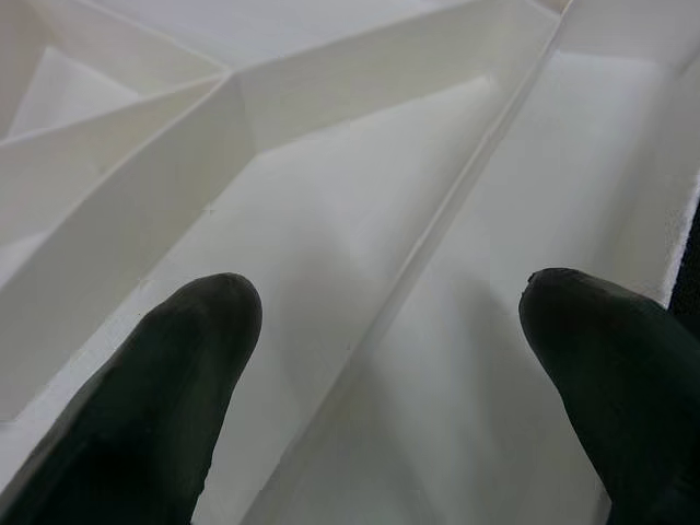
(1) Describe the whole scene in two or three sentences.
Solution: Two dark, rounded gripper fingers reach in from the bottom corners over a white, tray-like object. Thin raised walls split it into several compartments, and the ones in view look empty. A bit of black surface shows at the right edge.
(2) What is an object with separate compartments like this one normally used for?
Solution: Keeping small items sorted
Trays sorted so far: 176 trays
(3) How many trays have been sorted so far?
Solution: So far, 176 trays have been sorted.
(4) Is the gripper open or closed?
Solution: The gripper is open, with a wide gap between its two fingers.
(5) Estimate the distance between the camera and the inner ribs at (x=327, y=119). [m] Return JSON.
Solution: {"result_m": 0.186}
